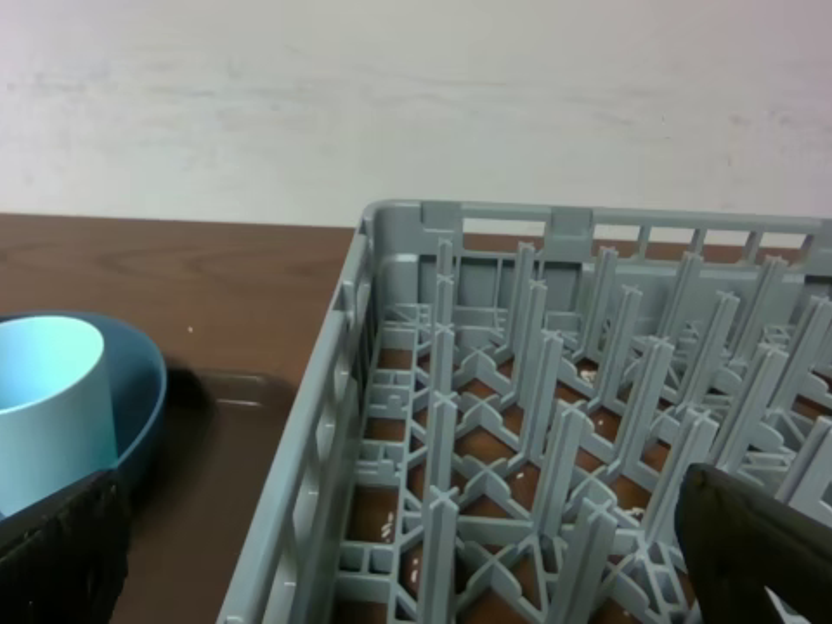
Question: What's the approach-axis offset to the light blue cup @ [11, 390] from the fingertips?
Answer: 0.168 m

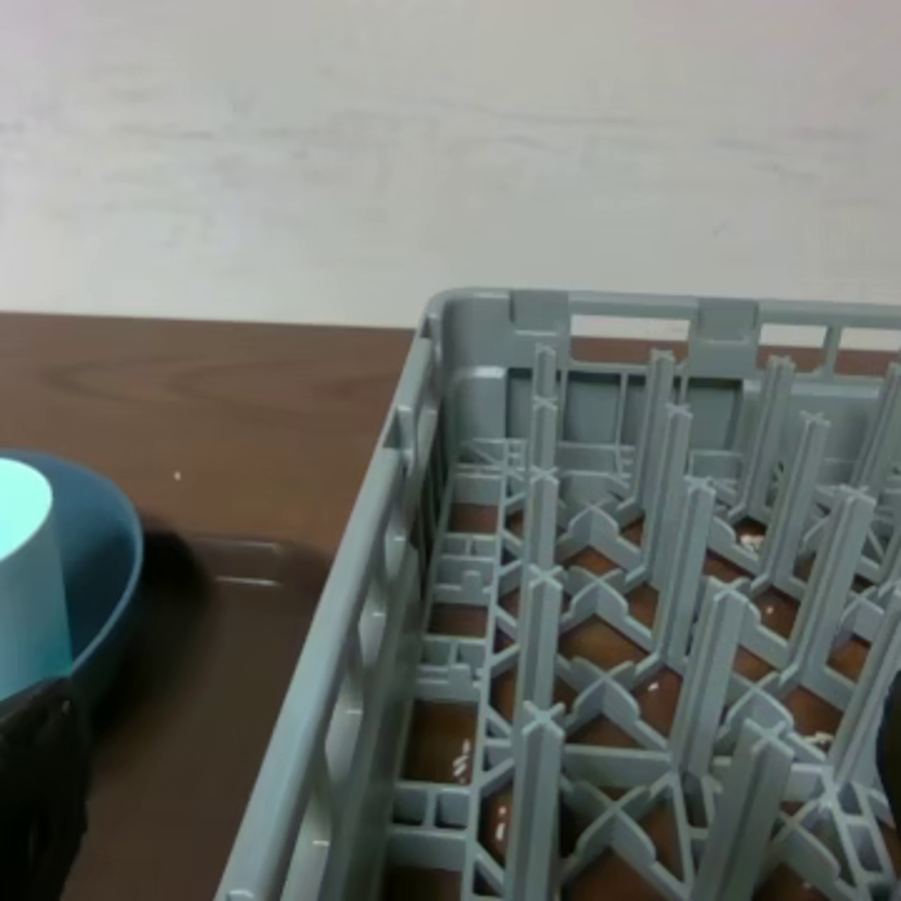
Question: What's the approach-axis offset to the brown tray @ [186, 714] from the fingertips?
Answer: 0.161 m

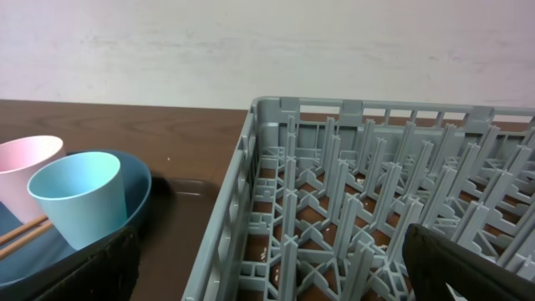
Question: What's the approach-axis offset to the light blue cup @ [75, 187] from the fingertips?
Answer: 0.165 m

